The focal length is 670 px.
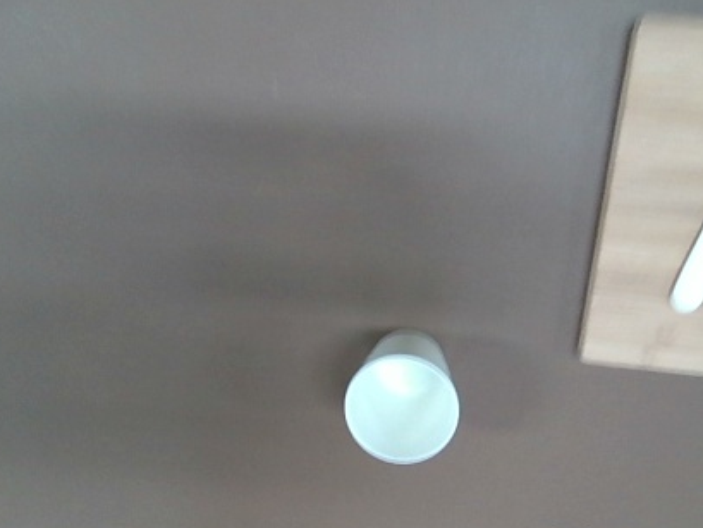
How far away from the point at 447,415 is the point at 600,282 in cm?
14.6

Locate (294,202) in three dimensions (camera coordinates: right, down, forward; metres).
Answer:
(-0.040, -0.045, 0.494)

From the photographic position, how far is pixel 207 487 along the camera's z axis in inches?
22.00

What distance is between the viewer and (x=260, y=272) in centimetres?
51.0

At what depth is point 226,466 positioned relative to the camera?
55.2cm

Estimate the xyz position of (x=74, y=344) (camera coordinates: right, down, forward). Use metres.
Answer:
(-0.219, 0.065, 0.544)

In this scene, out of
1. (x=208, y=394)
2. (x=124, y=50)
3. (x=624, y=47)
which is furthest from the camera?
(x=208, y=394)

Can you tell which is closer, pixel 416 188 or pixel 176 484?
pixel 416 188

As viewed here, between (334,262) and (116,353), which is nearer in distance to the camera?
(334,262)

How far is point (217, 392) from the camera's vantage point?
0.537 m

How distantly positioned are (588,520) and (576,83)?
34.3 centimetres

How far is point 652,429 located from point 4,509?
1.812 feet

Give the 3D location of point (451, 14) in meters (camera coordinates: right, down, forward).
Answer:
(0.067, -0.167, 0.450)

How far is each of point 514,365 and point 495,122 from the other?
0.181 metres

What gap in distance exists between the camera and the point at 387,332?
20.00 inches

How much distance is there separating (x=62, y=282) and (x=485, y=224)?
328 mm

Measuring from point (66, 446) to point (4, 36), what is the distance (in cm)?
32.0

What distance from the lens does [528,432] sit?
0.510 m

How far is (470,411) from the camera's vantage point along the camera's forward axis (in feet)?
1.682

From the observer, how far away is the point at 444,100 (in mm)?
463

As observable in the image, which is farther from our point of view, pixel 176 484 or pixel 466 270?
pixel 176 484

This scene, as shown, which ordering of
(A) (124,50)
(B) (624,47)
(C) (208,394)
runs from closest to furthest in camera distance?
(B) (624,47)
(A) (124,50)
(C) (208,394)

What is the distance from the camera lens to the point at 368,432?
1.519ft
